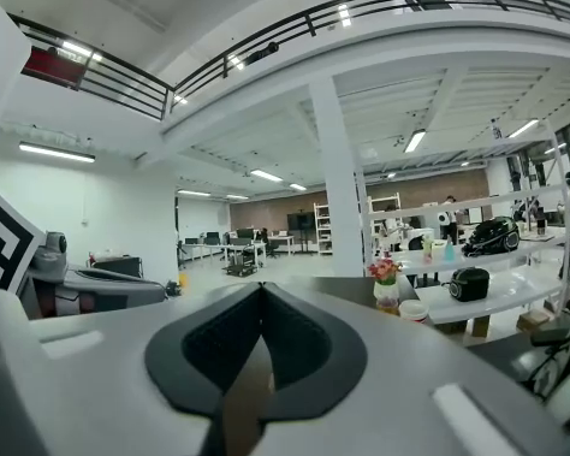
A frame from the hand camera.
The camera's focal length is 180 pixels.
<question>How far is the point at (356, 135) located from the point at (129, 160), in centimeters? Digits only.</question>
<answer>439.8</answer>
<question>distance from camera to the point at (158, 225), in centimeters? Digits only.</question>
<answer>333.8</answer>
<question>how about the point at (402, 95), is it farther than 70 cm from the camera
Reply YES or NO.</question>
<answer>YES</answer>
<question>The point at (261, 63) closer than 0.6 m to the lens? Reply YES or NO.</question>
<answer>NO</answer>
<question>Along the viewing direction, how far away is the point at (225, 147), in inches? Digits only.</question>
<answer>115.1</answer>
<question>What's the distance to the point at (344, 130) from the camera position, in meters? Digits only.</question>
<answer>1.215</answer>
